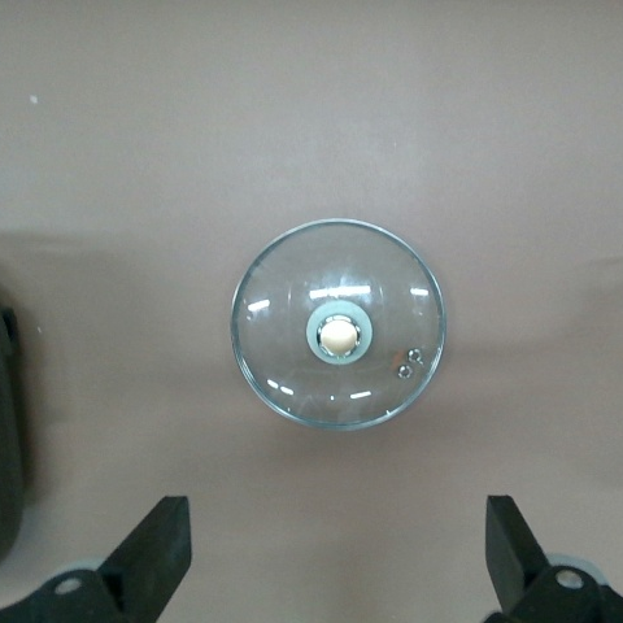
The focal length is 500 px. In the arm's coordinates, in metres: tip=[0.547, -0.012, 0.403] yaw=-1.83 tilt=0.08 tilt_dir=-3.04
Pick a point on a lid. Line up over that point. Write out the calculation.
Lid: at (339, 323)
Spot straight below the gripper: (351, 316)
Error right in the picture ~ -0.012 m
Error up in the picture ~ -0.005 m
Picture right, in the arm's axes = (cos(yaw), sin(yaw)) = (cos(-1.83), sin(-1.83)) = (-0.256, -0.967)
Picture up, in the arm's axes = (-sin(yaw), cos(yaw)) = (0.967, -0.256)
Move = error right * picture right + error up * picture up = -0.012 * (-0.256, -0.967) + (-0.005) * (0.967, -0.256) = (-0.002, 0.013) m
Goal = tip + move = (0.547, -0.012) + (-0.002, 0.013) = (0.545, 0.001) m
Length of the move = sqrt((-0.002)**2 + 0.013**2) = 0.013 m
Lined up already (within 0.02 m)? 0.013 < 0.02, so yes
